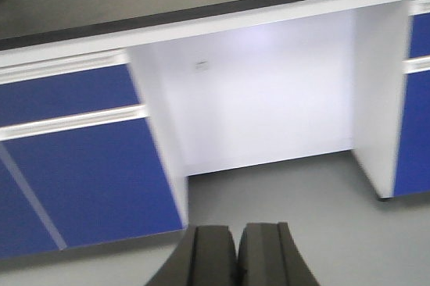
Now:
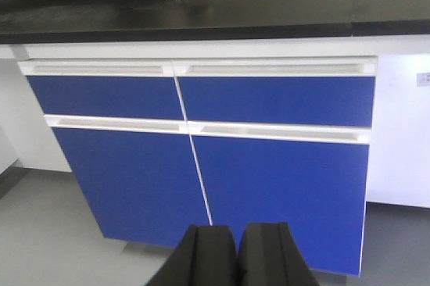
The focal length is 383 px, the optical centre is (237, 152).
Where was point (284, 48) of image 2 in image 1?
[47, 51]
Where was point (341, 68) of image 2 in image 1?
[100, 60]
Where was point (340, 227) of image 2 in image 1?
[153, 193]
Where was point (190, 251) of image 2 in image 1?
on the gripper
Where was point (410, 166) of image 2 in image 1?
[212, 137]
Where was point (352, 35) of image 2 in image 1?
[95, 33]
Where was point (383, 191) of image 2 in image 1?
[201, 164]
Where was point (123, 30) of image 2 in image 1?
out of view
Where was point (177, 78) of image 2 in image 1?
out of view
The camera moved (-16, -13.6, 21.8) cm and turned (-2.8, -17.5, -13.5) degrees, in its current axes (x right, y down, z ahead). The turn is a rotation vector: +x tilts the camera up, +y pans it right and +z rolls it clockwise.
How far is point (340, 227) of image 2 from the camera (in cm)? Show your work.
Match in image 1: (153, 193)
Lens distortion: small
Corrected for the turn = (153, 193) rotated by (2.8, 17.5, 13.5) degrees = (266, 167)
Shift in x = 266 - 340 = -74 px
Pixels from centre = 266 - 237 = 29 px
Depth = (focal length * move right - pixels from centre * move ahead) / shift = (383 * (-16) - 29 * 21.8) / (-74) = (-6128 - 632.2) / (-74) = -6760.2 / (-74) = 91.4 cm
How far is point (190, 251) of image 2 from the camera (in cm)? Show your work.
Match in image 1: it moves with the camera, so can't triangulate
Estimated depth: about 9.8 cm
